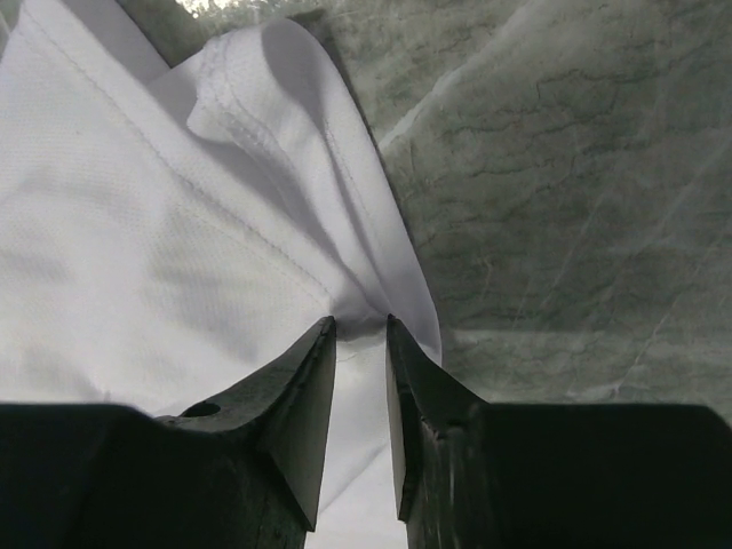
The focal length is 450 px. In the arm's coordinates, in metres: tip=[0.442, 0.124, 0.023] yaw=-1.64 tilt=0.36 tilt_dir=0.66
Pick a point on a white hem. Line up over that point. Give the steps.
White hem: at (220, 195)
Where the gripper would land: (359, 328)
Gap right in the image: about -0.036 m
Gap up in the image: about 0.049 m
Image right, in the arm's axes = (cos(yaw), sin(yaw)) = (cos(-1.64), sin(-1.64)) = (-0.069, -0.998)
Image up, in the arm's axes = (-sin(yaw), cos(yaw)) = (0.998, -0.069)
Move = gap right * image right + gap up * image up = -0.036 * (-0.069, -0.998) + 0.049 * (0.998, -0.069) = (0.051, 0.033) m
Target = tip + move = (0.442, 0.124) + (0.051, 0.033) = (0.493, 0.157) m
Distance to move = sqrt(0.051^2 + 0.033^2) = 0.061 m
Lined up already (within 0.02 m)? 0.061 >= 0.02, so no
